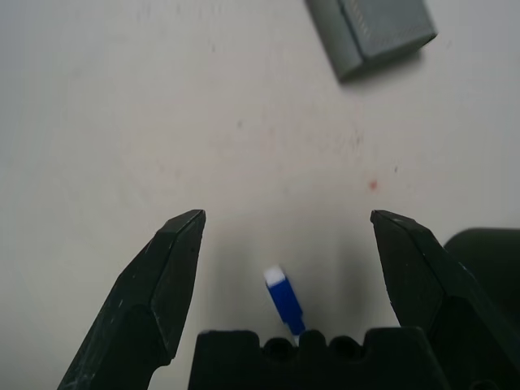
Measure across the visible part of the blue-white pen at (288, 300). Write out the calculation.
Real span ≈ 1.4 cm
Endpoints: (275, 307), (297, 297)
Apparent span = √((297 - 275)² + (307 - 297)²) = 24 px
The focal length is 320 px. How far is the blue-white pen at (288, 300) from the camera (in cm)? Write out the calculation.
Depth = focal length × real span / apparent span = 320 × 1.4 / 24 = 18.7 cm
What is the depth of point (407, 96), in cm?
20.2
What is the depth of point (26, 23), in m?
0.17
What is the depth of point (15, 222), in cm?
17.0
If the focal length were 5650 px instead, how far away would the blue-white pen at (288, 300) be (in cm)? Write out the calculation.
Depth = focal length × real span / apparent span = 5650 × 1.4 / 24 = 329.6 cm
